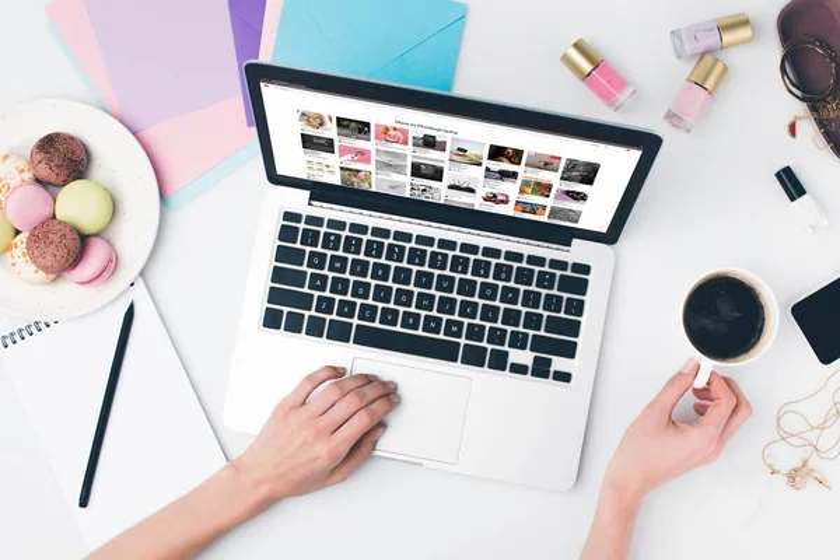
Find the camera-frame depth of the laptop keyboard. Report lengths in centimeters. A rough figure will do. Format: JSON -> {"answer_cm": 91}
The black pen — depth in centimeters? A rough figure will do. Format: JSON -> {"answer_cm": 93}
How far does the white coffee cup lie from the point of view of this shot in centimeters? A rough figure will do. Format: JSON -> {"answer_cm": 88}
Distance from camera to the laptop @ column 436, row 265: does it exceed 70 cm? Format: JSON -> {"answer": true}
